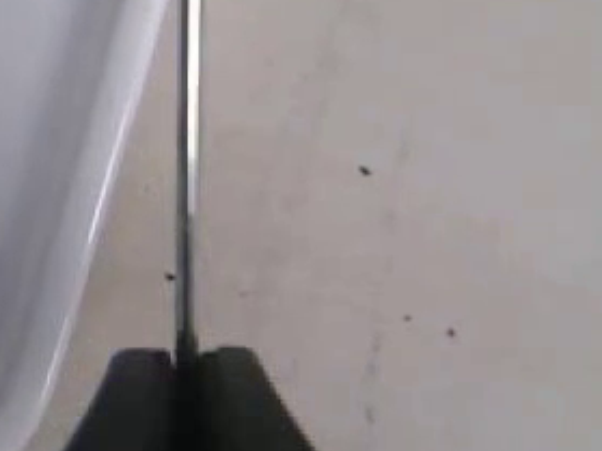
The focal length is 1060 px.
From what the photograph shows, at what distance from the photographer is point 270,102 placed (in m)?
0.172

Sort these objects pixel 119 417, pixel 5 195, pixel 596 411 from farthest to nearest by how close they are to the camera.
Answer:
pixel 5 195 > pixel 596 411 > pixel 119 417

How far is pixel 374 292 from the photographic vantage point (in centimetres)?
16.6

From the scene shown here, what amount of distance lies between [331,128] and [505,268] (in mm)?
34

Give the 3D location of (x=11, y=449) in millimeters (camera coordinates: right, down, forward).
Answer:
(-46, 36, 171)

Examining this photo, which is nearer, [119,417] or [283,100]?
[119,417]

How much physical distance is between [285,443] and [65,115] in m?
0.098

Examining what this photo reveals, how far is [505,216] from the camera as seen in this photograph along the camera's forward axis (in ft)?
0.532

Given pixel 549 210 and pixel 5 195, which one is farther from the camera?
pixel 5 195

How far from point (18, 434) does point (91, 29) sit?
68mm

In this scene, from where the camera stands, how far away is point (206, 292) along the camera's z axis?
6.82 inches

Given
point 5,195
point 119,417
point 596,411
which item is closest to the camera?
point 119,417

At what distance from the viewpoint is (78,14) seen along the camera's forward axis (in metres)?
0.180

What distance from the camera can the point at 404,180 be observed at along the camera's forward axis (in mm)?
166

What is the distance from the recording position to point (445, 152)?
0.165 meters

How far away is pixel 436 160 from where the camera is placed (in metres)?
0.165

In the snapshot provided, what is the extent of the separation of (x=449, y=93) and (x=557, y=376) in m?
0.044

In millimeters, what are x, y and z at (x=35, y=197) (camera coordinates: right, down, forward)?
(-45, -5, 179)

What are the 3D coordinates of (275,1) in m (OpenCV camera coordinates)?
(-0.004, -0.037, 0.172)

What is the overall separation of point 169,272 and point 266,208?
0.020 metres

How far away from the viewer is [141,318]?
175 millimetres
